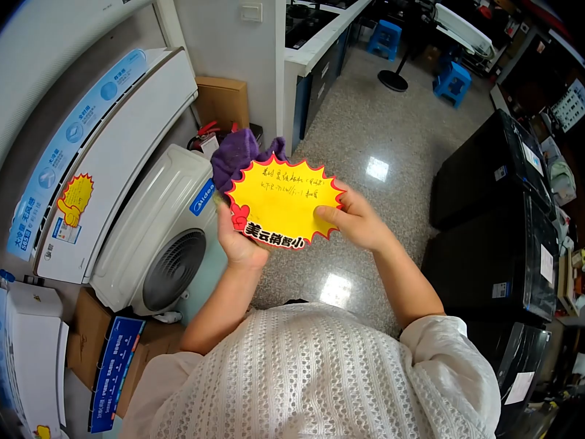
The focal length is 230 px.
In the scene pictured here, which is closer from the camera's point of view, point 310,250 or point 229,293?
point 229,293

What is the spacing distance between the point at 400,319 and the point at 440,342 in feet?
0.453

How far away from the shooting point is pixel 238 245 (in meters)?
0.303

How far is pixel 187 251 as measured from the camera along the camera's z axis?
946 millimetres

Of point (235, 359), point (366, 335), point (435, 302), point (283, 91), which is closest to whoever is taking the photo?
point (235, 359)

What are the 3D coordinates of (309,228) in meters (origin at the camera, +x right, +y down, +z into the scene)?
(0.023, 0.013, 0.311)

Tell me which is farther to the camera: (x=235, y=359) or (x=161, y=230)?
(x=161, y=230)

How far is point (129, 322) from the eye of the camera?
1.924ft

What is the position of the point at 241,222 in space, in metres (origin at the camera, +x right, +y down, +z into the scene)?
(-0.069, 0.003, 0.295)

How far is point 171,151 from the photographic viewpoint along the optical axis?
0.837m

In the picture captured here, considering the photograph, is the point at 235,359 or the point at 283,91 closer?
the point at 235,359

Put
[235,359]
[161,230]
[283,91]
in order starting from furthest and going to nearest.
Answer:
1. [283,91]
2. [161,230]
3. [235,359]

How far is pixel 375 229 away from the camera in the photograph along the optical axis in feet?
0.875

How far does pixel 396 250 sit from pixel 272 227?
170mm

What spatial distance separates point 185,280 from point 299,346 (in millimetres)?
1025

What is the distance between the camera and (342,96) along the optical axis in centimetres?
175.1

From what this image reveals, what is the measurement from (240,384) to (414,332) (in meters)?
0.232

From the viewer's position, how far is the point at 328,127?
1656mm

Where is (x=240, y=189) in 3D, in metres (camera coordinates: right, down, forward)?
(-0.063, -0.037, 0.270)

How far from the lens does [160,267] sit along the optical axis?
2.582ft

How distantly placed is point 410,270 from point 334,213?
0.141 metres

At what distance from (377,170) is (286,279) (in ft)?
3.291

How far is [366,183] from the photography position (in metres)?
1.516
